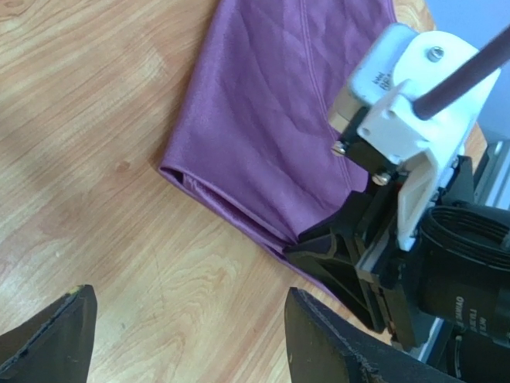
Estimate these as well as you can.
[request] Ignoring left-right and up-down, how far ahead of the fingers along the approach axis is the purple napkin located at [304, 15], in centimeters? No need to be exact. Just the number.
[reply] 30
[request] How far left/right must the TCP travel to sit in line with the purple napkin located at [304, 15], in centimeters? No need to be exact. Just the number. Positive means right.
[reply] 8
